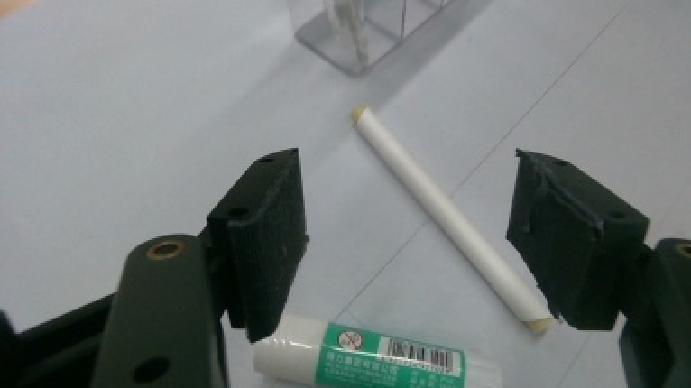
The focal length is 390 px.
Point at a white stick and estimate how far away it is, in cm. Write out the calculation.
Pixel: (441, 217)
Edges: (354, 109), (546, 329)
Apparent size = sqrt((546 - 354)**2 + (329 - 109)**2) = 292 px
Actual size ~ 14.7 cm
Distance = focal length * actual size / apparent size = 390 * 14.7 / 292 = 19.6 cm
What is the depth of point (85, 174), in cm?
20.9
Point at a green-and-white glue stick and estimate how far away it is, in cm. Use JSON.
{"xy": [379, 367], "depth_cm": 15.0}
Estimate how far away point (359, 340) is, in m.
0.15
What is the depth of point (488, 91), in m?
0.24
